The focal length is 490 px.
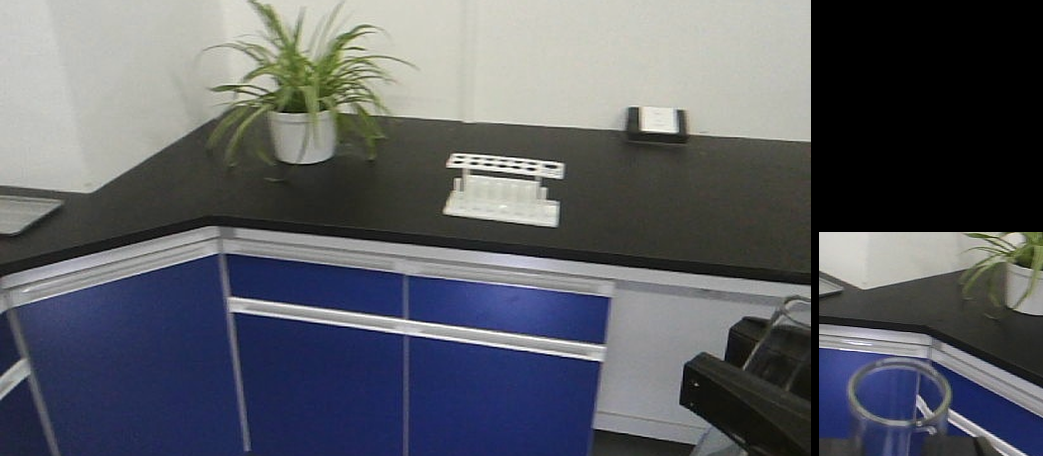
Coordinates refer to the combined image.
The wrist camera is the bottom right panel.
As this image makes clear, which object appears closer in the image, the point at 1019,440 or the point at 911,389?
the point at 911,389

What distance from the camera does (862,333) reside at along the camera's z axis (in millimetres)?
1225

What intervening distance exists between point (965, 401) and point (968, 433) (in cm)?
8.1

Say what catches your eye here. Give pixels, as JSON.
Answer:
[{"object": "wider clear cylinder", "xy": [898, 402]}]

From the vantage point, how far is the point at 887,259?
1422 millimetres

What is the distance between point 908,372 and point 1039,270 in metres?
1.12

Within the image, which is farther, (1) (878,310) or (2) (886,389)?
(1) (878,310)

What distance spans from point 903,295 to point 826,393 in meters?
0.35

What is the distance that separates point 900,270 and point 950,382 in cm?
42.4

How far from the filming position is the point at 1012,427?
112.7cm

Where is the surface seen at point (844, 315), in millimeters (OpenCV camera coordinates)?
(-215, -70, 1199)

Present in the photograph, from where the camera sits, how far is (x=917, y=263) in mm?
1523

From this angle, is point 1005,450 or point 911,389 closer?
point 911,389

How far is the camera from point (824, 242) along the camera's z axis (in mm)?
1472

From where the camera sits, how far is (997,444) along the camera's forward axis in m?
1.15

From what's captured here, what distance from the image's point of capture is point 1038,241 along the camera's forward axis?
4.287ft

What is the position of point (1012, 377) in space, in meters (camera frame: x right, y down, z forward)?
(0.174, 0.072, 1.073)

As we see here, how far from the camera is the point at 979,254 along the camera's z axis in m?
1.74
